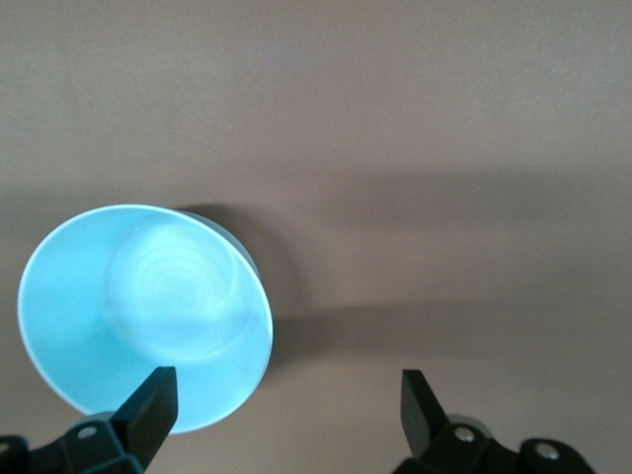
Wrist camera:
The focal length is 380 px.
[INFO] distance the spot at column 243, row 246 to the spot at column 254, row 244 (cm): 0.6
[INFO] the spot at column 328, row 203 range from camera (cm): 20.8
[INFO] closer to viewer the spot at column 574, row 457 vs the spot at column 457, row 44: spot at column 574, row 457
